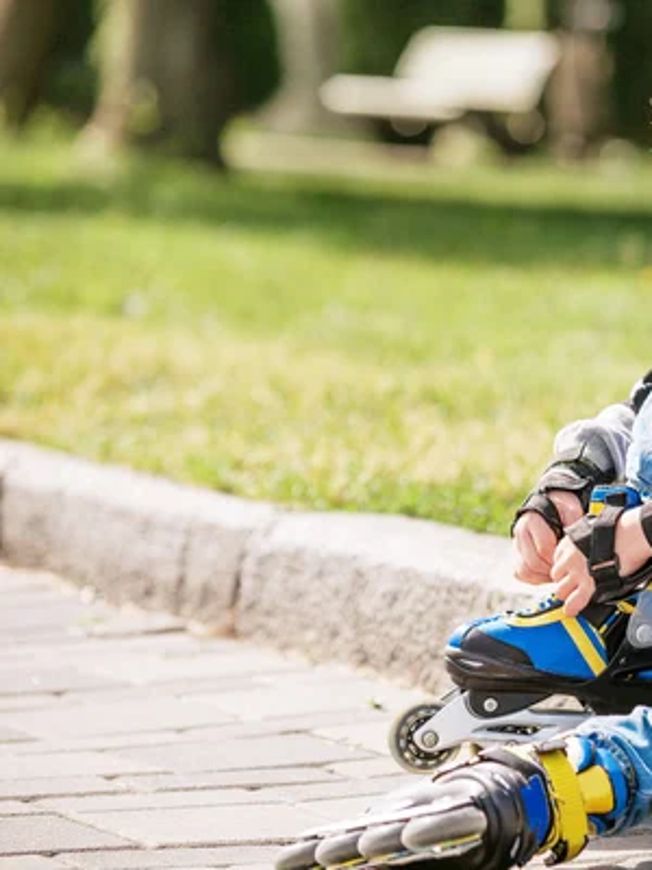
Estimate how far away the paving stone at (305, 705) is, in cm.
637.1
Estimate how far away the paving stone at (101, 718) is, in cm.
611.6
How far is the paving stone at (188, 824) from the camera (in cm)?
501.6
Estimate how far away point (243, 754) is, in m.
5.731
